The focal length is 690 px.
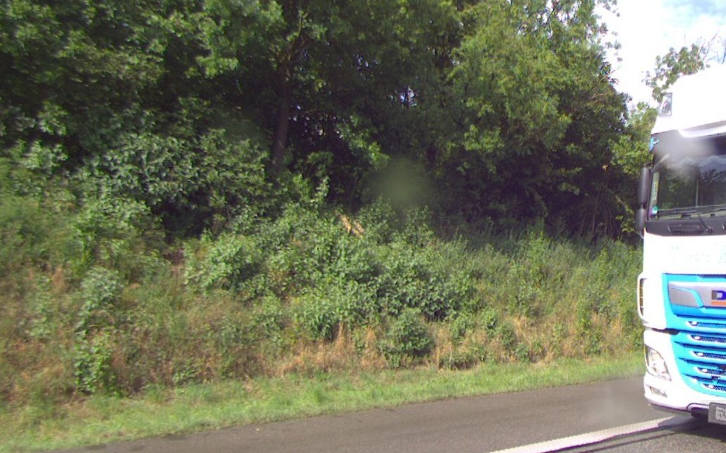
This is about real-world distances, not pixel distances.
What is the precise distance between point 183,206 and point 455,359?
6.48 metres

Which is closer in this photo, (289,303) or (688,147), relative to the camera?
(688,147)

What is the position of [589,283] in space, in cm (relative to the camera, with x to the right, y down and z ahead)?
(632, 151, 1866)

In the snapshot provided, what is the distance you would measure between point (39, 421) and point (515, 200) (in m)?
16.9

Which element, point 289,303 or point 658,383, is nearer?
point 658,383

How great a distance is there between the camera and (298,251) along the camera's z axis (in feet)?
48.0

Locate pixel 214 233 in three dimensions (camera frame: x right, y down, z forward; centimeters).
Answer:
(-298, 17, 1491)

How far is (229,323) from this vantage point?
457 inches

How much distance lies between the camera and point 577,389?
388 inches

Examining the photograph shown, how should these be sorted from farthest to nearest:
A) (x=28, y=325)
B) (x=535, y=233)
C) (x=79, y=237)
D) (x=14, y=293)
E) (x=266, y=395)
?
(x=535, y=233) > (x=79, y=237) > (x=14, y=293) > (x=28, y=325) > (x=266, y=395)

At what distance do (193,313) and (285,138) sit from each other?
28.5ft

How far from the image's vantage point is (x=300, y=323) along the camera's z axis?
1265cm

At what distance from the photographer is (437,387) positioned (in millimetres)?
10232

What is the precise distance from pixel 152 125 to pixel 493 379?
27.5ft

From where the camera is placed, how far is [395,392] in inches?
394

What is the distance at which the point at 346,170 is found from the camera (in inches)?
773

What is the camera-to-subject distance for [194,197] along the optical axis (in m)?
14.9

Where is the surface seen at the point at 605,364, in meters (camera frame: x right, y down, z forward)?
(4.71, 2.57, 12.83)

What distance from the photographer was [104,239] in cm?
1303

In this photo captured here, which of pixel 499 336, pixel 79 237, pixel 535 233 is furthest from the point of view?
pixel 535 233

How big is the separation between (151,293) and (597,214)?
16.1m

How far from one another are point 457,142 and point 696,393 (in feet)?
42.2

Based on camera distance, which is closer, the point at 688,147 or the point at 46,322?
the point at 688,147
